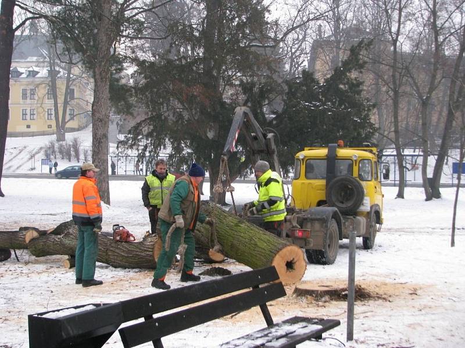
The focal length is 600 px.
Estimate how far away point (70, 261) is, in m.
10.10
